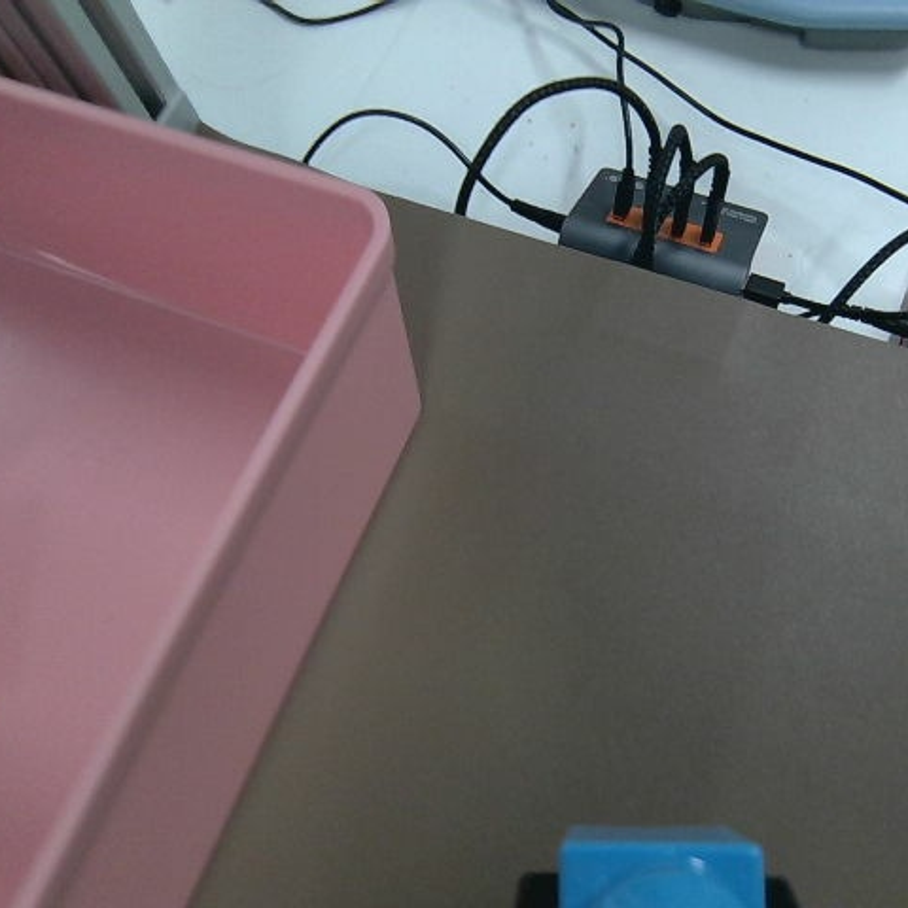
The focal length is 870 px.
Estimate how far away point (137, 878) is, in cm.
21.4
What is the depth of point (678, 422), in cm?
31.3
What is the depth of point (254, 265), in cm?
27.9
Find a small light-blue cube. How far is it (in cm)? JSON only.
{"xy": [611, 865], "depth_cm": 13.1}
